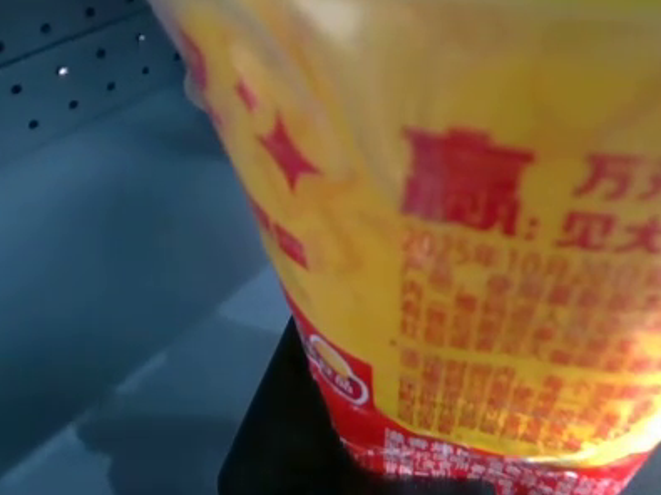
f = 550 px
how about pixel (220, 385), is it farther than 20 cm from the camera Yep.
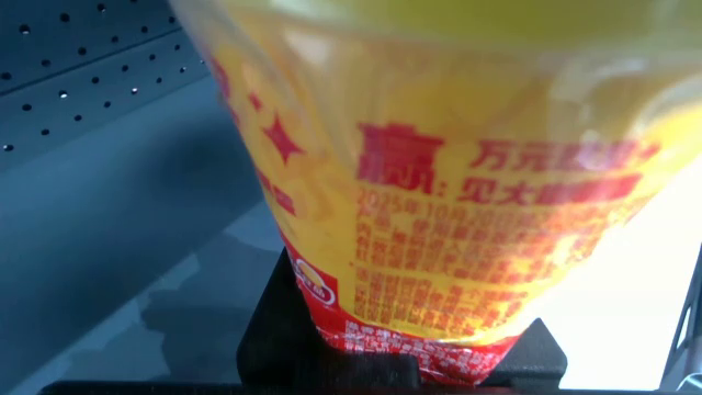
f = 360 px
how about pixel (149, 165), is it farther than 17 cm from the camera Yep.
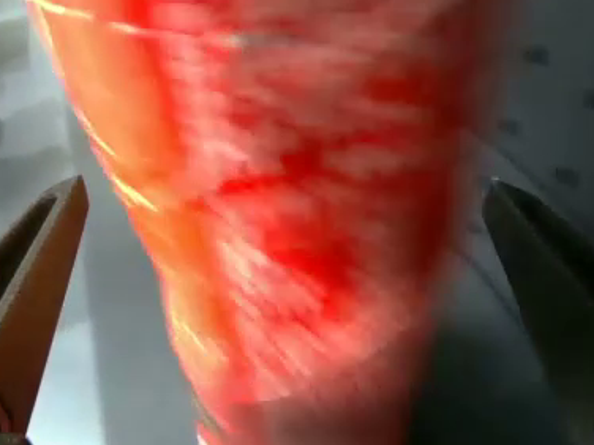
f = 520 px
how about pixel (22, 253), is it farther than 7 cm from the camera Yep.
